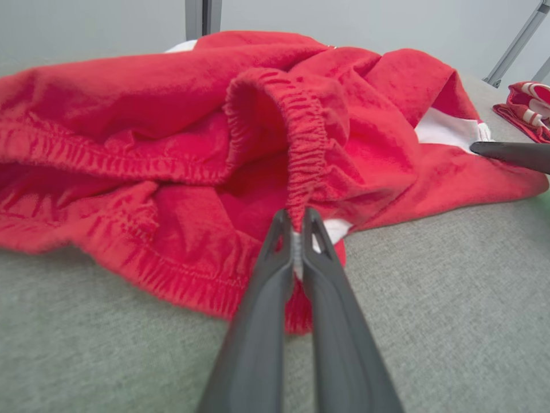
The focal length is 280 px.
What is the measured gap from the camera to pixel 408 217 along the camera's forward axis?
0.150 meters

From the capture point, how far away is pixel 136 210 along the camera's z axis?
110mm

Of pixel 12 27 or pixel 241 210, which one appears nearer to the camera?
pixel 241 210

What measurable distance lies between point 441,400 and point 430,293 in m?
0.043

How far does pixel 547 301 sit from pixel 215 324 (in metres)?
0.177

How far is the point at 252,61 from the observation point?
0.142 meters

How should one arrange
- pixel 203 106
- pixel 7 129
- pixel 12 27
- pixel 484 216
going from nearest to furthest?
pixel 7 129
pixel 203 106
pixel 484 216
pixel 12 27

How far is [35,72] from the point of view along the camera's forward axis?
0.339ft

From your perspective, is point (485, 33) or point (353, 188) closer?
point (353, 188)

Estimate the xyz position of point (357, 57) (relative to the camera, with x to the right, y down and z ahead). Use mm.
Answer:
(53, -97, 171)

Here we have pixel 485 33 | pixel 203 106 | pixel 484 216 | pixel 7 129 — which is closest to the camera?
pixel 7 129

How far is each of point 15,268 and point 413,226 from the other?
0.176m

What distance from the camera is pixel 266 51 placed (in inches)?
5.84

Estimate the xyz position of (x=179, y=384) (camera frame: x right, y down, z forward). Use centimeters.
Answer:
(-3.0, 5.5, 9.0)

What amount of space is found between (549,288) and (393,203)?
10.8 cm

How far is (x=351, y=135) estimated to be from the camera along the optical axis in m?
0.153

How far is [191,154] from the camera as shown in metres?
0.133

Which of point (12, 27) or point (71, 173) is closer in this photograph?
point (71, 173)

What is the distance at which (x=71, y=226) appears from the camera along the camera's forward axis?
3.96 inches

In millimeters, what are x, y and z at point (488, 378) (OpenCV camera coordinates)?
(90, 73, 107)

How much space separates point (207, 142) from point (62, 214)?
0.065m

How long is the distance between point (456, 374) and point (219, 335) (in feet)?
0.316

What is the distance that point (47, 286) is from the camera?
101mm
